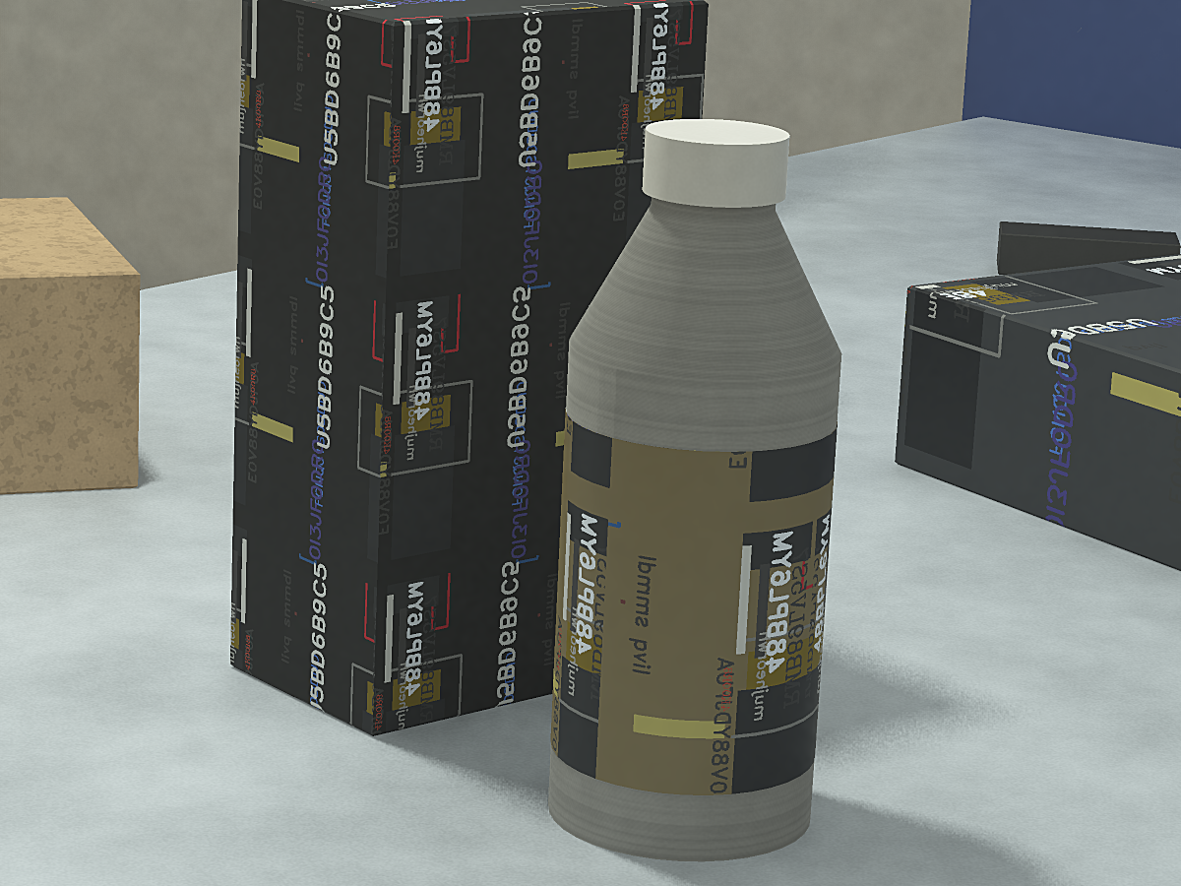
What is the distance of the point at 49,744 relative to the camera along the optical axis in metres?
0.75

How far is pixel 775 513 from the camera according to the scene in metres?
0.69

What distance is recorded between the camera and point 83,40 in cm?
490.2

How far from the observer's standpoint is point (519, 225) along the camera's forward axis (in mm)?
758

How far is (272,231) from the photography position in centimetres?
76.8

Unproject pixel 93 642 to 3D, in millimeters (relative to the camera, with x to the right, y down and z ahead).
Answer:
(-123, 49, 821)

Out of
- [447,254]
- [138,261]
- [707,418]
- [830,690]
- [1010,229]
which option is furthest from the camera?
[138,261]

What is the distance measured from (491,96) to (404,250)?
4.0 centimetres

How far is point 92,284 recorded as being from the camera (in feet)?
3.06

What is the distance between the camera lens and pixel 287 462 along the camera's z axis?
776 mm

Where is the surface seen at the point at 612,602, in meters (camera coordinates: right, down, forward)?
(0.005, 0.033, 0.693)

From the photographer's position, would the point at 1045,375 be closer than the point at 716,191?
No

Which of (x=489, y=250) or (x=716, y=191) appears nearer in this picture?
(x=716, y=191)

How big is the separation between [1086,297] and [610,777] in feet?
1.13

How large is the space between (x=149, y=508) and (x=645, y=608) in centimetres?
28.0

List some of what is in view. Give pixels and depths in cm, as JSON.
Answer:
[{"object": "bottle", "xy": [696, 517], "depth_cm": 68.2}]

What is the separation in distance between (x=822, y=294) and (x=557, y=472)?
1.544ft

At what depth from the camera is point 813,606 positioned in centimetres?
70.3
